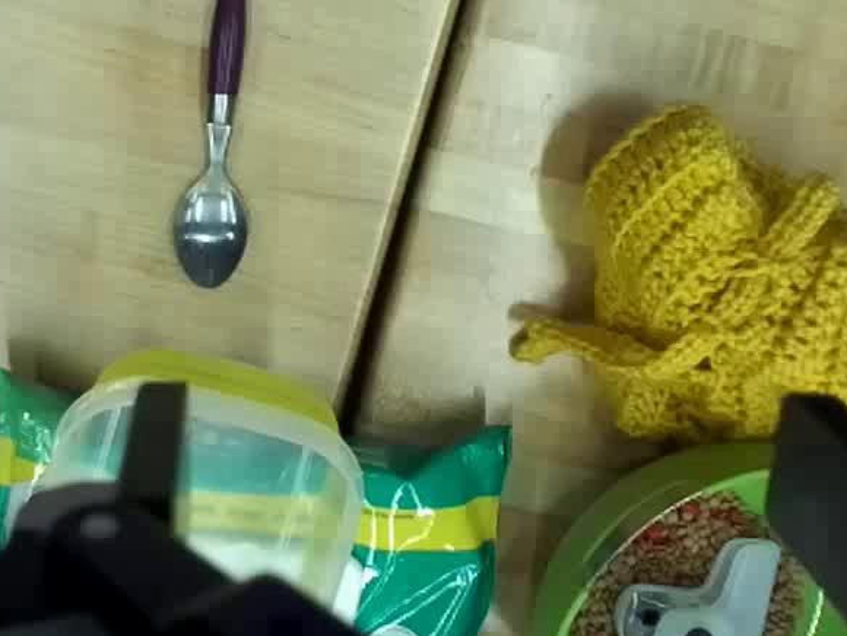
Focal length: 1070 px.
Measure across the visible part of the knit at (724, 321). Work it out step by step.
True span ≈ 12.7 cm
Edges: (663, 438), (799, 181)
Span in pixels = sqrt((799 - 663)^2 + (438 - 181)^2) = 291 px
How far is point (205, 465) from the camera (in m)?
0.450
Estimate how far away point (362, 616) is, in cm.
48.9
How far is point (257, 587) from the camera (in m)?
0.097
